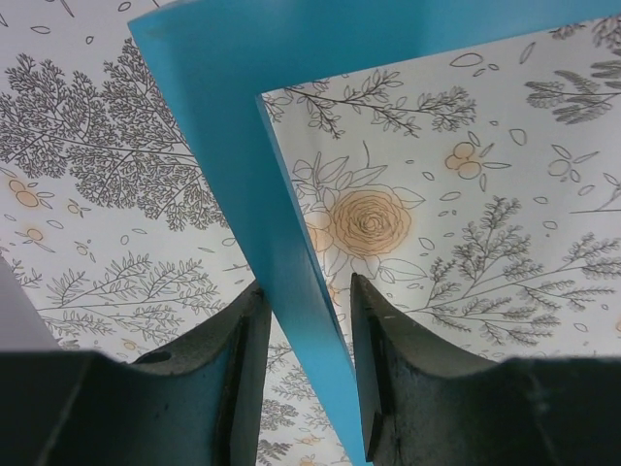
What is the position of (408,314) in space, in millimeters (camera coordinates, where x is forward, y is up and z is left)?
(218, -46, -53)

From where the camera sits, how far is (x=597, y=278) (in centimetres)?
19.0

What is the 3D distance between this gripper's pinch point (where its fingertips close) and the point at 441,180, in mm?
75

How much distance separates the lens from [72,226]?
0.675 ft

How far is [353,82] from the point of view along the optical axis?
14.9 cm

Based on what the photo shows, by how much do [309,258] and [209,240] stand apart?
96 mm

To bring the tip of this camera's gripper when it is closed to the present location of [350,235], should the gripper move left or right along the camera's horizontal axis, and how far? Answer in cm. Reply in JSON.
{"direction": "right", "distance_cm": 1.9}

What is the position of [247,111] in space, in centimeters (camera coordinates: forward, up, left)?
(9.4, 3.1, 1.7)

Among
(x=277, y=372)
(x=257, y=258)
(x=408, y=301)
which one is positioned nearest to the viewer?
(x=257, y=258)

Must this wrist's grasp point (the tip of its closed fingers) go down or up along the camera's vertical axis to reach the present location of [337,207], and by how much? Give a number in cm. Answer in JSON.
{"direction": "up", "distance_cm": 3.2}

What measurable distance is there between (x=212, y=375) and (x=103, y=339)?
0.243m

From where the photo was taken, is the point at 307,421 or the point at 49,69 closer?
the point at 49,69

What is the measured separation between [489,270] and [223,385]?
0.165m

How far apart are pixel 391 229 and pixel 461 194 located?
0.118 ft

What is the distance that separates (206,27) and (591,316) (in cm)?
23.0

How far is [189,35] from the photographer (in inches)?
3.30

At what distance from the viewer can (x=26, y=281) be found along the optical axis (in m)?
0.234

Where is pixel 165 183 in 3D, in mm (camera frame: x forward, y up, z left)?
(184, 25, 73)

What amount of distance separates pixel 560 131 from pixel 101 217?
0.722ft

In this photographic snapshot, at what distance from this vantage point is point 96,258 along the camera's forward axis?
0.714ft

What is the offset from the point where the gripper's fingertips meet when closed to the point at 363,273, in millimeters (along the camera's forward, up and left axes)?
(55, -1, -27)

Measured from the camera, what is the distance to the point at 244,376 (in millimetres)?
84

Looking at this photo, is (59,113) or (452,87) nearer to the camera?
(452,87)

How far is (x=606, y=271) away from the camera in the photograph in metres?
0.187

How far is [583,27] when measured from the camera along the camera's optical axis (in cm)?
13.0

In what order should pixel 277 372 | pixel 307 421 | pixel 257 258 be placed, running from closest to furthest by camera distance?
pixel 257 258, pixel 277 372, pixel 307 421

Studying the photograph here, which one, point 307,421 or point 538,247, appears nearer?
point 538,247
